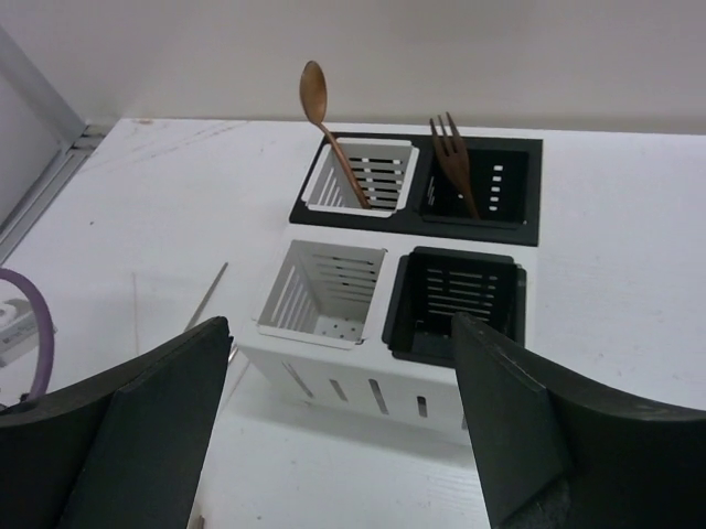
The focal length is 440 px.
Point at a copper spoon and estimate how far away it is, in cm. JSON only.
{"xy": [312, 83], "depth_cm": 36.7}
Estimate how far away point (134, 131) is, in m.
0.69
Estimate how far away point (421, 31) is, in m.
0.48
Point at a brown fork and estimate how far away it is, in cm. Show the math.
Location: (452, 153)
Edge pixels: (444, 171), (469, 163)
Size in pixels = √((469 − 444)² + (171 − 163)²) = 26 px
Physical size ≈ 2.1 cm
Distance from the camera = focal length × physical size / size in pixels = 440 × 2.1 / 26 = 35.5 cm
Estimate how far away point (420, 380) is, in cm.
26.1
